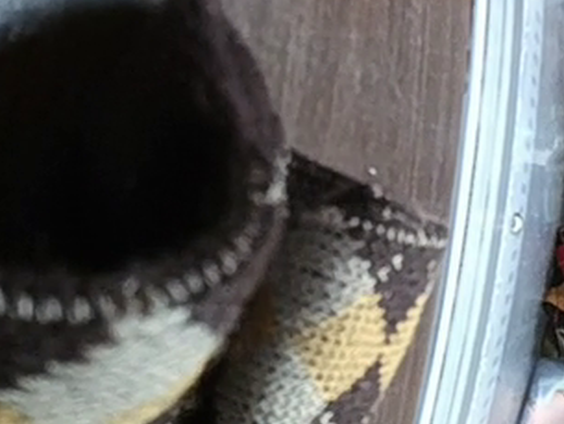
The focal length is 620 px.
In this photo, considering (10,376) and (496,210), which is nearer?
(10,376)

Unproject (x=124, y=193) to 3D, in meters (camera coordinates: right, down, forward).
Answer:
(-0.017, -0.002, 0.065)

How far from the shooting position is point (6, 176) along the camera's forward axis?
0.06m

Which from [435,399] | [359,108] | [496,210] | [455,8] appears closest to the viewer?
[359,108]

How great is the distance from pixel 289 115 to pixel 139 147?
45 millimetres

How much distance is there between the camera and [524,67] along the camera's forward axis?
0.26 metres

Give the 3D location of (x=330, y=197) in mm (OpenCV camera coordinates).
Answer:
(6, -2, 74)

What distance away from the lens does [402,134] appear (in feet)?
0.50

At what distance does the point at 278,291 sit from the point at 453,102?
135 millimetres

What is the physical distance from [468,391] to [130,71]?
248mm

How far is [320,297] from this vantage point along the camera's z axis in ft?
0.24

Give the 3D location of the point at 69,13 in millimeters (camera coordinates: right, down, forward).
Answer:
(-23, -21, 63)

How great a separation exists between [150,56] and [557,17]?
0.38m

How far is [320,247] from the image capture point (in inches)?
2.85

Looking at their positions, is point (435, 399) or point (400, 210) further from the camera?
point (435, 399)

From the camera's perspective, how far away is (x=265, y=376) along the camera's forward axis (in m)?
0.07

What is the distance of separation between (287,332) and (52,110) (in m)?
0.04

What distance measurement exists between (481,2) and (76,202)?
0.19 meters

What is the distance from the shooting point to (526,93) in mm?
275

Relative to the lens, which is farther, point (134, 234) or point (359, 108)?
point (359, 108)

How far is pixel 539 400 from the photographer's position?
1.595 ft

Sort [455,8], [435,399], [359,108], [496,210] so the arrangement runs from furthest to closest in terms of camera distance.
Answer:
[496,210] → [435,399] → [455,8] → [359,108]

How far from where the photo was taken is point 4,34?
5.6 centimetres
